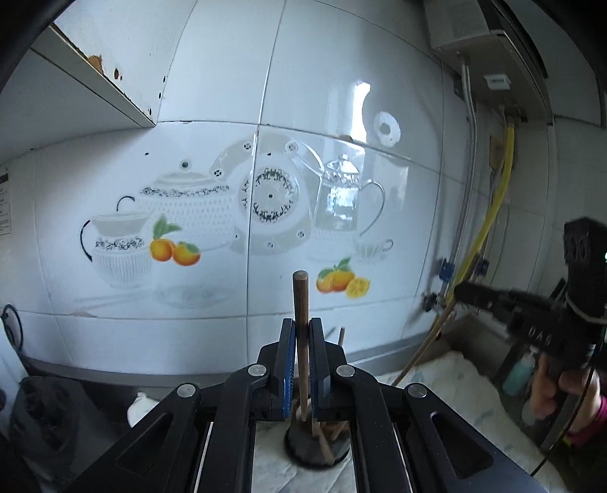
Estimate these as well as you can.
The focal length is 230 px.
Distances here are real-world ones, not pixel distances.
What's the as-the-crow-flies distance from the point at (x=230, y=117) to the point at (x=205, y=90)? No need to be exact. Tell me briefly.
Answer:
Around 6 centimeters.
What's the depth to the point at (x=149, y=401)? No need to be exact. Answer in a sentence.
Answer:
The camera is 30 centimeters from the point at (x=149, y=401).
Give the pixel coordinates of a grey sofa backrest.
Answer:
This image doesn't seem to have a grey sofa backrest in it.
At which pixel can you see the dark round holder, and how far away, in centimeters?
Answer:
(x=304, y=449), 30 centimeters
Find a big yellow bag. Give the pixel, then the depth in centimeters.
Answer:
The camera can't see the big yellow bag from here.
